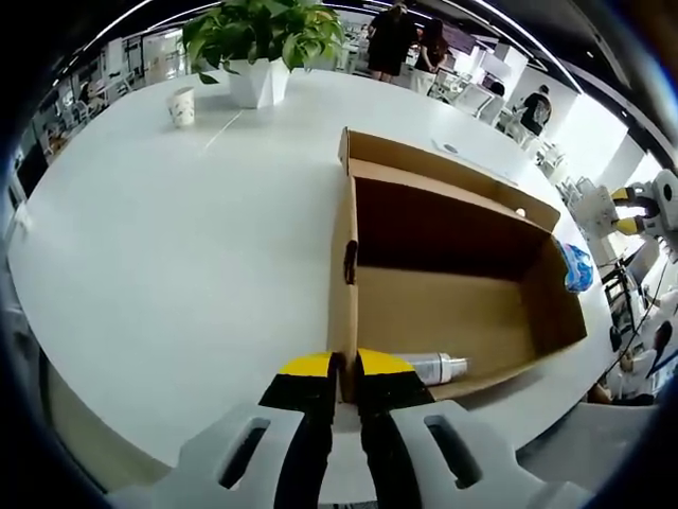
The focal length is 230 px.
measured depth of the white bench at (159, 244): 0.193 m
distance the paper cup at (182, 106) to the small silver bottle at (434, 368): 0.584 m
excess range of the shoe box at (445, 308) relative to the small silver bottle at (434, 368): 0.064 m
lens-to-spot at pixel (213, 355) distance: 0.152 m
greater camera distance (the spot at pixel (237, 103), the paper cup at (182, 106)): the spot at pixel (237, 103)
